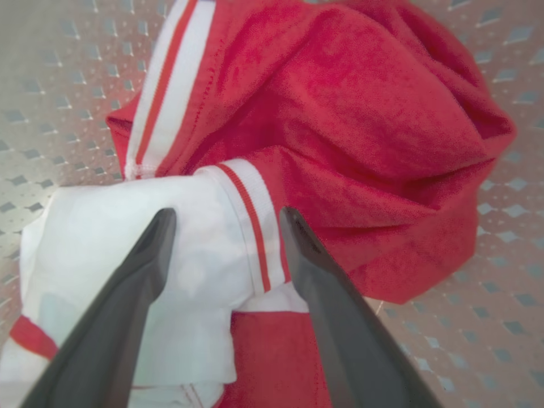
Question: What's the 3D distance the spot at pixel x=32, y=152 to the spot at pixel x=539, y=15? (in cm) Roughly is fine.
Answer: Around 20 centimetres.

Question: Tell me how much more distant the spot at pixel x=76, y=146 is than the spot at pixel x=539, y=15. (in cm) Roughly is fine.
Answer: Around 4 centimetres.

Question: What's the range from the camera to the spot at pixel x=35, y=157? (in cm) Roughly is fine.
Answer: Around 12 centimetres.

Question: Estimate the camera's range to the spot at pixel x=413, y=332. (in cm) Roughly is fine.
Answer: Around 15 centimetres.

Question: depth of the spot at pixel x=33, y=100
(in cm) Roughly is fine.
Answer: Around 10 centimetres.

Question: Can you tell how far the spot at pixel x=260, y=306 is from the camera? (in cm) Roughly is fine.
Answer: Around 13 centimetres.

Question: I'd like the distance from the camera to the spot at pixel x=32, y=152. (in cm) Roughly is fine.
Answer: Around 11 centimetres.

